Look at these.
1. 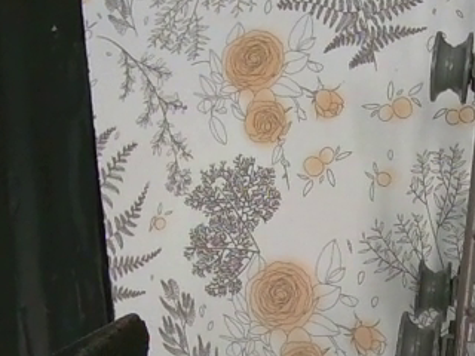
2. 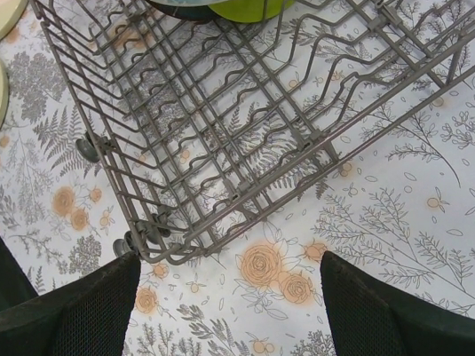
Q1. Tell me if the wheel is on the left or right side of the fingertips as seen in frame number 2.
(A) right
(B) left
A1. (B)

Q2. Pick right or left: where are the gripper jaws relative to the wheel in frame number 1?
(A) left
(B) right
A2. (A)

